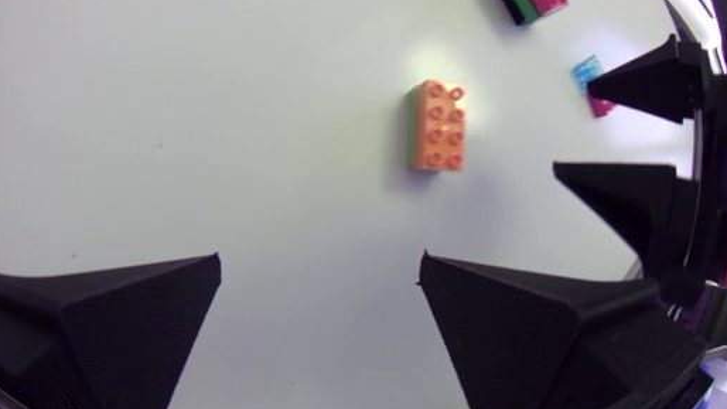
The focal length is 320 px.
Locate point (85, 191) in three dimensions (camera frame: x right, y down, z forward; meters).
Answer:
(-0.250, -0.006, 0.211)

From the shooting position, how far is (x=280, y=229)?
242mm

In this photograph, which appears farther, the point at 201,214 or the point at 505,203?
the point at 505,203

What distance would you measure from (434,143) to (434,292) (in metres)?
0.13

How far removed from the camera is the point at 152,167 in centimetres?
22.2

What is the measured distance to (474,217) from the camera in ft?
0.88

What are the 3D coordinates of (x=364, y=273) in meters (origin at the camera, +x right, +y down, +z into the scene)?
(0.001, 0.055, 0.254)

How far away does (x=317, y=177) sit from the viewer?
24.5cm

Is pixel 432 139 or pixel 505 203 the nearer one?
pixel 432 139

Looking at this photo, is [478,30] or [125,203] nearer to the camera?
[125,203]

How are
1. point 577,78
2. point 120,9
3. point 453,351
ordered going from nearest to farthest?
1. point 453,351
2. point 120,9
3. point 577,78

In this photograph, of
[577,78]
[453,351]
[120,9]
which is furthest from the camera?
[577,78]

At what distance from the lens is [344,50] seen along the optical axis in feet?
0.80

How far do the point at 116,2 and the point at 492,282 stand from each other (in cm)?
37.7

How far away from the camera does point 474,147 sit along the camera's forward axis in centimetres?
26.4

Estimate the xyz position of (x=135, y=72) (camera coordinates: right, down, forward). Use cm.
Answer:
(-20.0, -11.5, 21.4)

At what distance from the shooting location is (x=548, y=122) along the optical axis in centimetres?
27.7

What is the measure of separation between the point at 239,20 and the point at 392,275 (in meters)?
0.25

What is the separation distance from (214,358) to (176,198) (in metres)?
0.14

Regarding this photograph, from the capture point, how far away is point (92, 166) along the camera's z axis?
212 millimetres

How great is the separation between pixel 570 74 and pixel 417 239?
0.832ft

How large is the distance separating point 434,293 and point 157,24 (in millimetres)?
304

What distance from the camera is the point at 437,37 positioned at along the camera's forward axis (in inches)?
10.05
